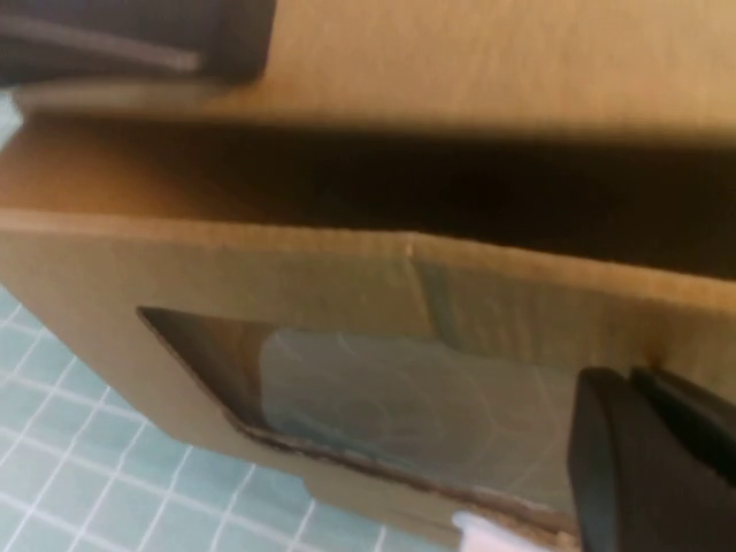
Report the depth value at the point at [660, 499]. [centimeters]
The point at [660, 499] is at a depth of 6.3 cm.
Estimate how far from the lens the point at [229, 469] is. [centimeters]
The point at [229, 469] sits 42.5 cm from the camera.
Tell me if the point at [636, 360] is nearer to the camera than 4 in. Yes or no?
No
